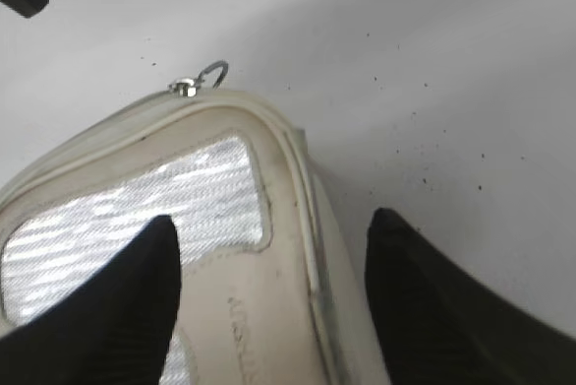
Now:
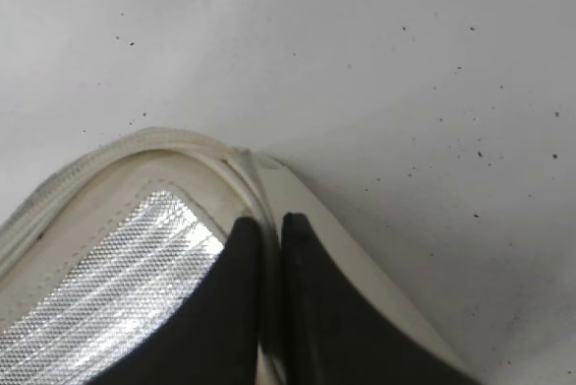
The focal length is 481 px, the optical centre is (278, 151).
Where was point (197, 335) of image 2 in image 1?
on the gripper
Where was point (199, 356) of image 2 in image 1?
on the gripper
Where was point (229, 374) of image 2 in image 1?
on the gripper
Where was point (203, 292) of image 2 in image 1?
on the gripper
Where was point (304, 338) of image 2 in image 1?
on the gripper
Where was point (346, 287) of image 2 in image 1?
on the gripper
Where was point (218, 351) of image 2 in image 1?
on the gripper
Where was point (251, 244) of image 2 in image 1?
on the gripper
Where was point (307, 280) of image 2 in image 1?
on the gripper
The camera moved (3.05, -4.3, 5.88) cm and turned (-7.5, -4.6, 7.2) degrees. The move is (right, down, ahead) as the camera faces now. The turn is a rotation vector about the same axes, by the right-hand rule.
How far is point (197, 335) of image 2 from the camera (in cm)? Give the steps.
Match in image 1: it moves with the camera, so can't triangulate
Depth ≈ 7.0 cm
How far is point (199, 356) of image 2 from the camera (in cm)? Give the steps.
Match in image 1: it moves with the camera, so can't triangulate
Depth ≈ 6.5 cm
